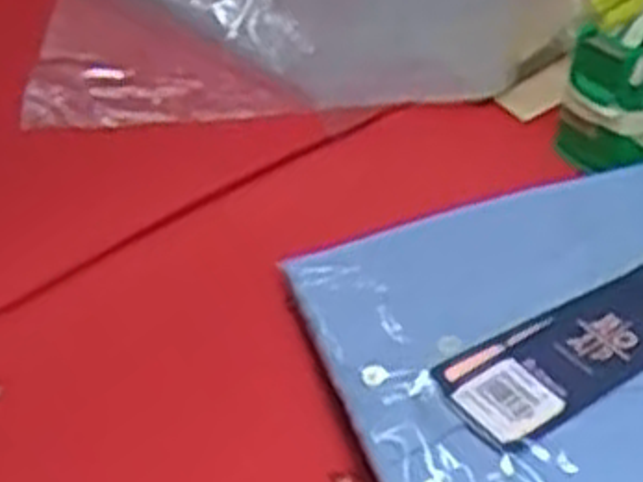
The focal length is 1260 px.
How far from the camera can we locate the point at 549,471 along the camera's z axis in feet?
1.56

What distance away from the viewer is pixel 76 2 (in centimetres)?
80.3

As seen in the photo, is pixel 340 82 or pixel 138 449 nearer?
pixel 138 449

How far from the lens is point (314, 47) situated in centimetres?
70.0

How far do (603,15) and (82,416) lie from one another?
1.212 feet

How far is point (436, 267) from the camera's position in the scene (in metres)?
0.56

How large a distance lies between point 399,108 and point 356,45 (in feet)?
0.15

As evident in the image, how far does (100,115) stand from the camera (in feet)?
2.33

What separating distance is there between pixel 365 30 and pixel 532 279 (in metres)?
0.22

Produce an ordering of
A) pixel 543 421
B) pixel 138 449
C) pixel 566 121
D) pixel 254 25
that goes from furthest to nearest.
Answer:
pixel 254 25 > pixel 566 121 > pixel 138 449 > pixel 543 421

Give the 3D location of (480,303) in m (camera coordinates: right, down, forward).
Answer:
(0.068, 0.027, 0.541)

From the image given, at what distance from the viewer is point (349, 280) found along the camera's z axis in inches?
22.58

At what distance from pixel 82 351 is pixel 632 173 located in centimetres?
27.9

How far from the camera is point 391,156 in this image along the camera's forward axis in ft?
2.21

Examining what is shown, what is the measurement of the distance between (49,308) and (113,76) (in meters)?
0.18

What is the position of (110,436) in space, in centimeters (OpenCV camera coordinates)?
(-9.8, 9.1, 60.0)

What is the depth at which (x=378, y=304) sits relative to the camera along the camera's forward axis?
1.821 feet

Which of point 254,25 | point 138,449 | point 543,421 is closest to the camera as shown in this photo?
point 543,421

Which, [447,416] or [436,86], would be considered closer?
[447,416]

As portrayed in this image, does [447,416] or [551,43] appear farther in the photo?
[551,43]

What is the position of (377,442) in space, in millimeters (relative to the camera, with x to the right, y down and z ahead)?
(22, 80, 507)

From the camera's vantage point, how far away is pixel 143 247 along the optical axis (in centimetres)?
63.0

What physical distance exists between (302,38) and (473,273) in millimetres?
210
